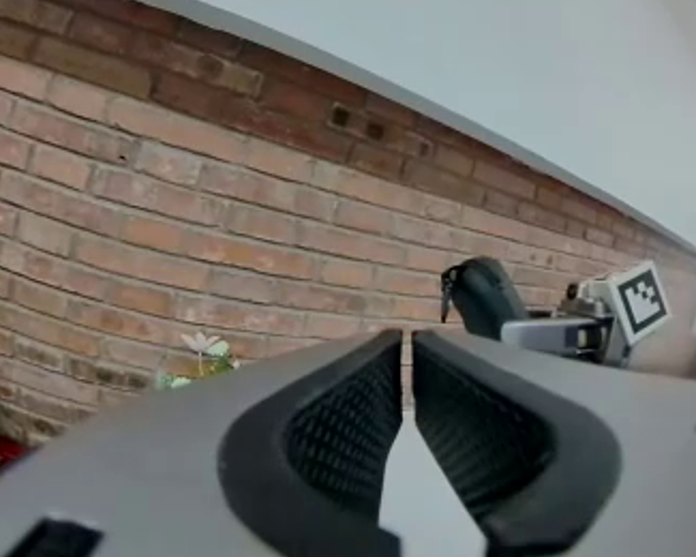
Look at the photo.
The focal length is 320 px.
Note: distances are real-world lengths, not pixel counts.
Distance between point (x=564, y=307) and point (x=682, y=170) please

1303 mm

Distance between point (x=476, y=187) and point (x=545, y=22) please

416 mm

Distance between point (x=485, y=283) and point (x=290, y=262) please

407 mm

Along the viewing direction, how far away is point (x=290, y=262)?

622 mm

closest to cam between point (x=485, y=283) and point (x=545, y=22)?

point (x=485, y=283)

Estimate depth: point (x=682, y=170).

865 mm

Which has the lower depth value, point (x=564, y=307) or point (x=476, y=187)?

point (x=564, y=307)

How far back from the lens is point (x=632, y=5)?

527 mm

